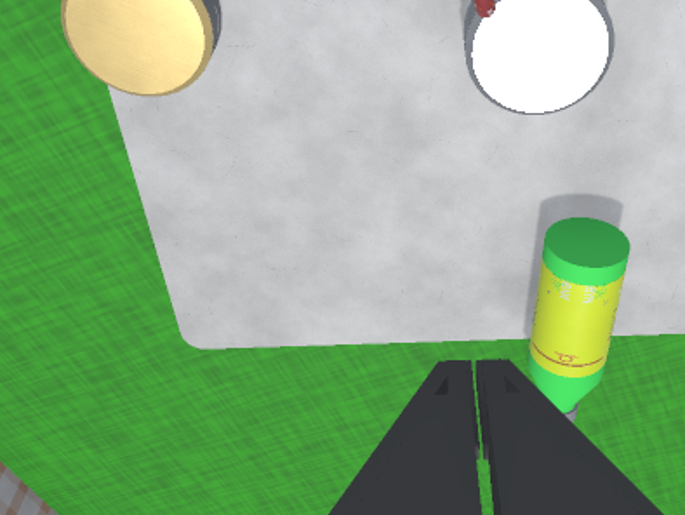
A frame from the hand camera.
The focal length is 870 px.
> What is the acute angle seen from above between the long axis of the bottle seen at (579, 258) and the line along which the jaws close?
88 deg.
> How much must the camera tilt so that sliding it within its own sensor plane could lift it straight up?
52 deg.
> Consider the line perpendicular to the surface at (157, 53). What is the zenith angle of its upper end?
0 deg.
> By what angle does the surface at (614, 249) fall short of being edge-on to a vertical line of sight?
0 deg.
